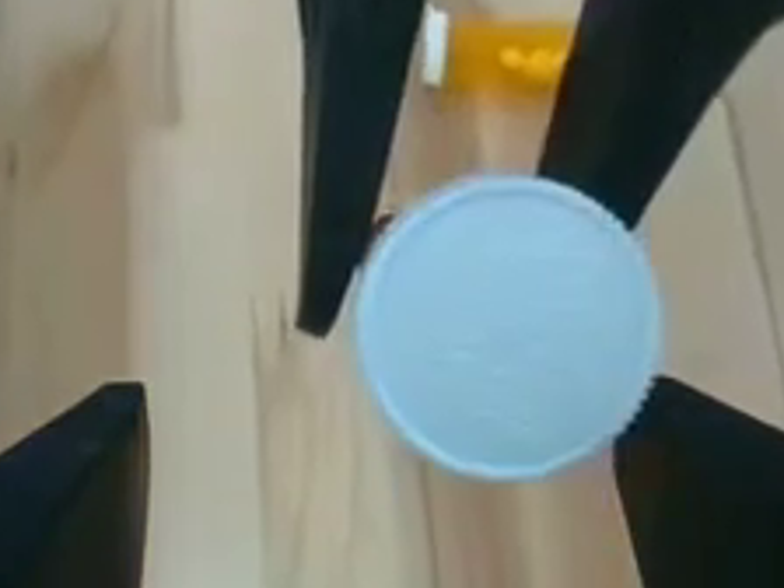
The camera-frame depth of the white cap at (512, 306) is 9 cm.
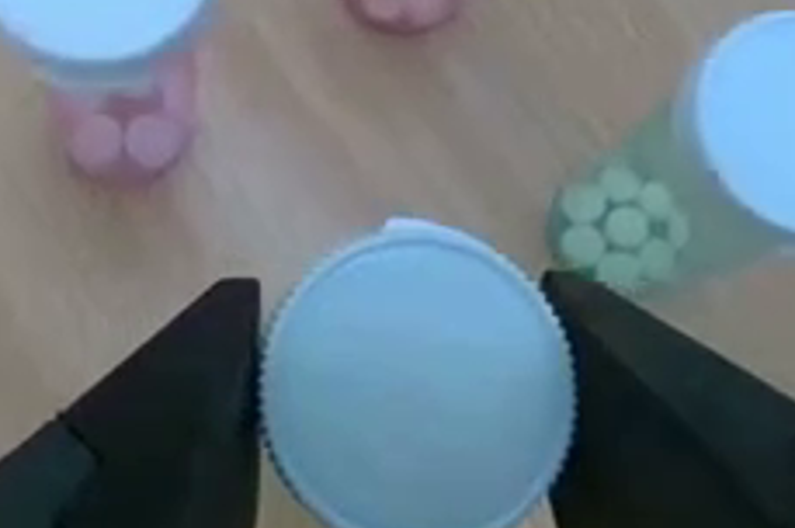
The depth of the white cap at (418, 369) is 9 cm.
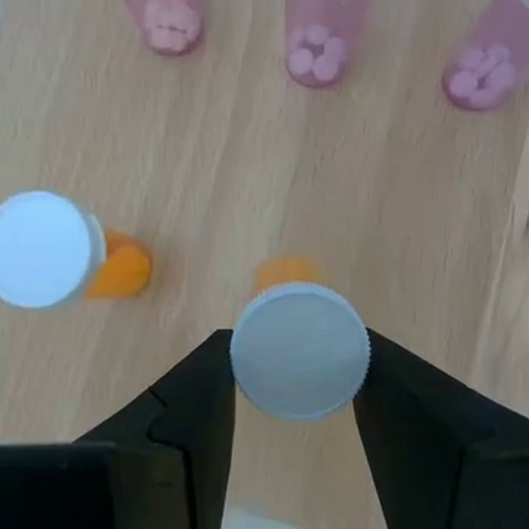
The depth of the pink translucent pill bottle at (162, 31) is 17 cm.
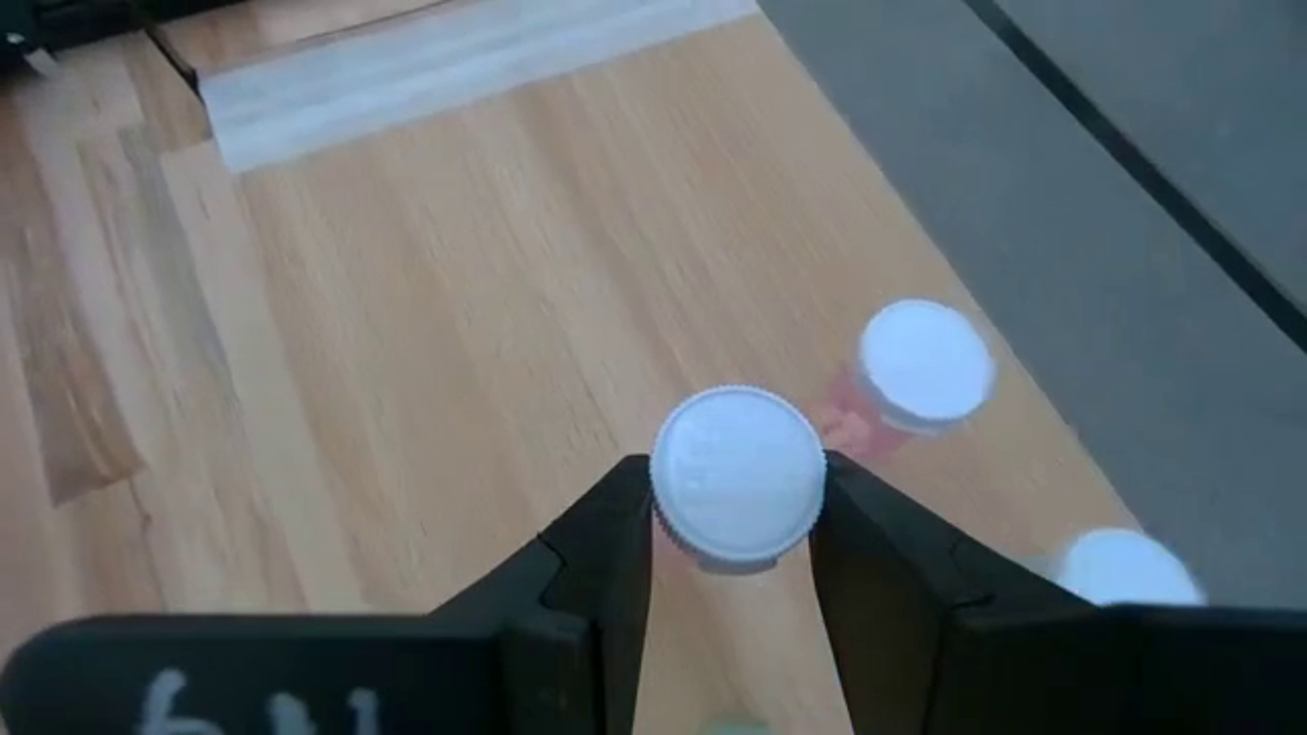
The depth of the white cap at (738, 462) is 10 cm.
